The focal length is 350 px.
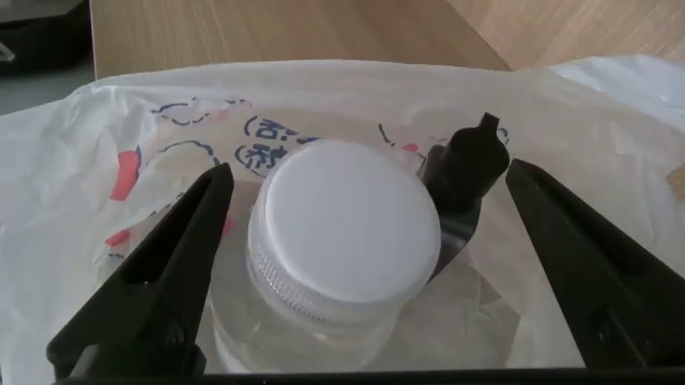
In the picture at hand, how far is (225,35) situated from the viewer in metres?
0.402

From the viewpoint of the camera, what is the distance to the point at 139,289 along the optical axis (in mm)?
72

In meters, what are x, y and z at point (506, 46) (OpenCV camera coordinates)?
(0.211, -0.187, 0.434)

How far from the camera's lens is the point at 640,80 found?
0.161m

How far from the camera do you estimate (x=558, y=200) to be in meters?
0.095

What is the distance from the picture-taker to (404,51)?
0.427 meters

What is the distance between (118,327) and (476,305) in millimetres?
242

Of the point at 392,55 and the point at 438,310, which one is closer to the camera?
the point at 438,310

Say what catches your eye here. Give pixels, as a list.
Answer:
- clear plastic jar (347, 236)

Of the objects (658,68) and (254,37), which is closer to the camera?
(658,68)

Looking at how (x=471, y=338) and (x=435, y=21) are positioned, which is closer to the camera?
(x=471, y=338)

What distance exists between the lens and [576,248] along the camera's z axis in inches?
3.31

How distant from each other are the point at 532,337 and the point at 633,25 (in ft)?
0.981

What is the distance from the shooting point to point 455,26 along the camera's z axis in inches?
18.67

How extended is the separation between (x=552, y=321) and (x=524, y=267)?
3.9 centimetres

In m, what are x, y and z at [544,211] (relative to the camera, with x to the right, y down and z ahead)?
(0.058, 0.005, 0.097)

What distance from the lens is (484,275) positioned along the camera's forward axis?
0.851 feet

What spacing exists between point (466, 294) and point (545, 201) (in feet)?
0.591
